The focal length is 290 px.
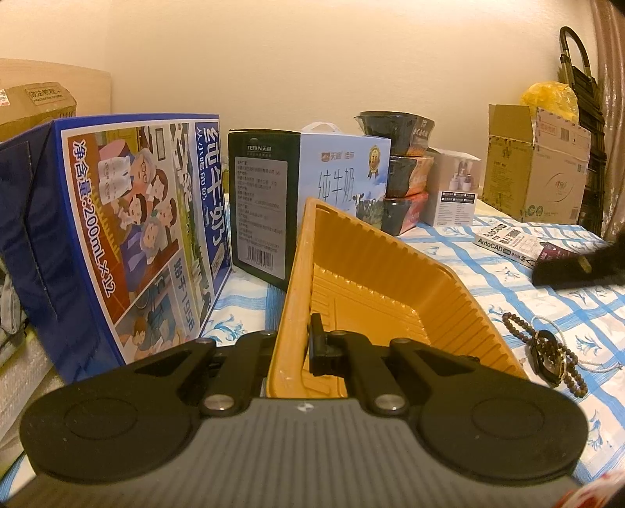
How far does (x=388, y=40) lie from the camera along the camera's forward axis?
3.346ft

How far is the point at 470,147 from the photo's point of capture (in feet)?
4.05

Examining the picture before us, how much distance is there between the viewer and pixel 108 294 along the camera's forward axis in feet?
0.47

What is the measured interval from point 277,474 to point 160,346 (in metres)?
0.21

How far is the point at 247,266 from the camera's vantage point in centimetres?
43.3

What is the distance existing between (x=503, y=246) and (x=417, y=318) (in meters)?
0.36

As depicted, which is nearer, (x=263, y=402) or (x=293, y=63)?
(x=263, y=402)

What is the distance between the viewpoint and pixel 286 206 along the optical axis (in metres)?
0.35

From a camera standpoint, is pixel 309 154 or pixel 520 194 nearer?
pixel 309 154

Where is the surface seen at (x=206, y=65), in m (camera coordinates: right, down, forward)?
(-0.421, -0.781, 1.028)

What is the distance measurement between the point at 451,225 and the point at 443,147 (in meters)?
0.75

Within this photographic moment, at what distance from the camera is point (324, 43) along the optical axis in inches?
40.35

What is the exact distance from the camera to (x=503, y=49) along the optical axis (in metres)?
0.99

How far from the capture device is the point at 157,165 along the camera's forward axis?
0.20 m

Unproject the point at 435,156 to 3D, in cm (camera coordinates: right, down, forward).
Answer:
(32.5, -22.3, 64.2)

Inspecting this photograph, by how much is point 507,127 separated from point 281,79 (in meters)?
0.94

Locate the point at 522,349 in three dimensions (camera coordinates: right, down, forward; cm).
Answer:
(27.1, 12.8, 26.8)

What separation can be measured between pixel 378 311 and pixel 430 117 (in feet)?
3.97

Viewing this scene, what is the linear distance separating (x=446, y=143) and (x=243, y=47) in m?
1.03

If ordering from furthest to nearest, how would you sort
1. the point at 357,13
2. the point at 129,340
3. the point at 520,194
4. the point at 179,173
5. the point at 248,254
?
1. the point at 357,13
2. the point at 520,194
3. the point at 248,254
4. the point at 179,173
5. the point at 129,340

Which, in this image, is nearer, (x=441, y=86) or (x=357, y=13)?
(x=357, y=13)

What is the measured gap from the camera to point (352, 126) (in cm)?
119.4

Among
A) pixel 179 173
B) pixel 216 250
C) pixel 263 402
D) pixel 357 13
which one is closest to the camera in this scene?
pixel 263 402
